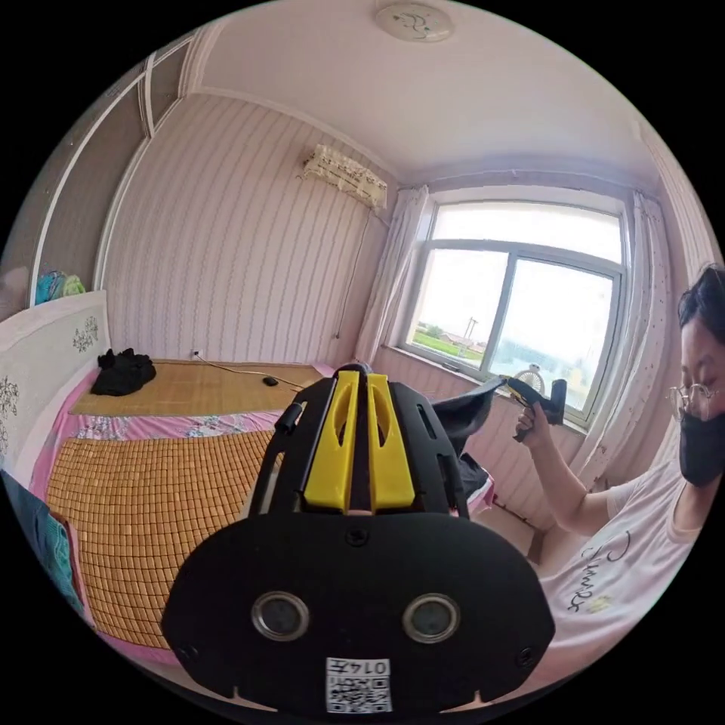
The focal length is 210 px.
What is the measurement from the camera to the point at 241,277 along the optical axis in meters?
1.71

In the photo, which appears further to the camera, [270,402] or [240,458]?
[270,402]

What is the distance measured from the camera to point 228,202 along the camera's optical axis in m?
1.32

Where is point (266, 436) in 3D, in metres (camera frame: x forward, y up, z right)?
(1.023, -0.355, -0.534)

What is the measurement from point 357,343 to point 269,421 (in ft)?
5.63

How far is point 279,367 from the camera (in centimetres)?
209.6

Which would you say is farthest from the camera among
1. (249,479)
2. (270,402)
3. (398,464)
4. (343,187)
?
(343,187)

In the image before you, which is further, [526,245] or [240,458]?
[526,245]

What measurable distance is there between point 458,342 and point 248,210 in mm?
2508

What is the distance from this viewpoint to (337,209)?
2.00m

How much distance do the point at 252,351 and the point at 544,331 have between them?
284.1 centimetres

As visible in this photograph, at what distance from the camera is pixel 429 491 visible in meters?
0.06

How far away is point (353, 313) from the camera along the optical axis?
2.67 m

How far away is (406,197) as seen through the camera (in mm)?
2213

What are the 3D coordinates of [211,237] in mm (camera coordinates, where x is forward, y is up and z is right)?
(1370, 1174, -1386)

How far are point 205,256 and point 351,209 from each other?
5.495ft

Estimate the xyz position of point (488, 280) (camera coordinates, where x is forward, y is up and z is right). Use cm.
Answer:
(187.2, 91.9, 125.9)

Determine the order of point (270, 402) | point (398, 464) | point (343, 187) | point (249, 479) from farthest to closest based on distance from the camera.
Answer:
point (343, 187) > point (270, 402) > point (249, 479) > point (398, 464)

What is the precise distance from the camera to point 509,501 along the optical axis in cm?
144.7

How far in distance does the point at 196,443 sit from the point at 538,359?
8.141ft

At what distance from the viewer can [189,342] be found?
5.165 feet

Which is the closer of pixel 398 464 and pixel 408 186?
pixel 398 464

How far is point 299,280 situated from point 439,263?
1648 mm
